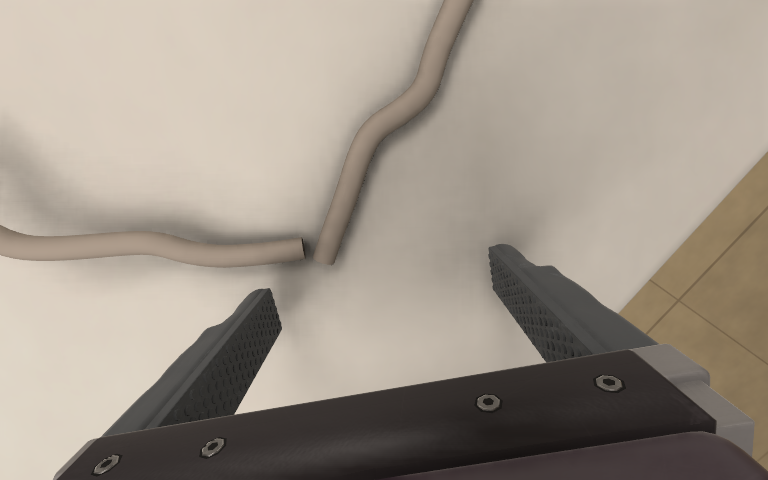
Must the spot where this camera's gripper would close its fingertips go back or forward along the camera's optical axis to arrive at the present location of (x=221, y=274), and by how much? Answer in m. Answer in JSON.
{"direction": "forward", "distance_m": 0.019}

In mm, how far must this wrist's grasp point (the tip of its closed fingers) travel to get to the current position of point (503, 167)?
89

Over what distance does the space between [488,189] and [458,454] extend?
0.154 meters

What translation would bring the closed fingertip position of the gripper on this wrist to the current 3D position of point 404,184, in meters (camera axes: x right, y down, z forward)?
(0.012, -0.054, 0.006)

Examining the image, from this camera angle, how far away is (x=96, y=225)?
0.643ft

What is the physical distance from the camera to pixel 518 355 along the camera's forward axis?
21.6cm

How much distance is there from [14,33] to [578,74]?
0.885 ft

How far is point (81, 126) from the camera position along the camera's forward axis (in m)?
0.183

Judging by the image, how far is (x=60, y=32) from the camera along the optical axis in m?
0.171

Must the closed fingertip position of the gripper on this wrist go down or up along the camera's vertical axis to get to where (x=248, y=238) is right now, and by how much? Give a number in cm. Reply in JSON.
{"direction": "up", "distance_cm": 2.6}

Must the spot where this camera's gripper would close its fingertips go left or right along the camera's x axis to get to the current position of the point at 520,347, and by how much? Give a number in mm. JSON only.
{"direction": "right", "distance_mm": 82}

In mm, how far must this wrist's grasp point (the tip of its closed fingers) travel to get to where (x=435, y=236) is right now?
42

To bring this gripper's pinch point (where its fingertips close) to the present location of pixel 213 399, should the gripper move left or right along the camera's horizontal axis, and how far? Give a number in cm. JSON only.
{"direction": "left", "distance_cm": 5.5}

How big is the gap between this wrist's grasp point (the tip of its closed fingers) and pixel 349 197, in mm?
49

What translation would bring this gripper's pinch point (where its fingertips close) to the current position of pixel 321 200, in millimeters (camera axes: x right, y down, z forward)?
(-32, -46, 8)

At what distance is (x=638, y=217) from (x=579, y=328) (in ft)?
0.433

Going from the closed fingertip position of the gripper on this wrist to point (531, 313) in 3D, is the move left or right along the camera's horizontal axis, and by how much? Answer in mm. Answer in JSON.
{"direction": "right", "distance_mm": 53}

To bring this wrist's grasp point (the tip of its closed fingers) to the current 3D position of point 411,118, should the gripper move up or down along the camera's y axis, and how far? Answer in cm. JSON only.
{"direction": "up", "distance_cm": 8.3}

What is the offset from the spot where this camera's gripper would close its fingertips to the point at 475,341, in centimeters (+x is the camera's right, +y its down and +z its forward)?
(5.5, 3.5, 3.0)

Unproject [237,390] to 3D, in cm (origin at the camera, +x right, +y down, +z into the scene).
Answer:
(-5.4, 5.6, 13.4)
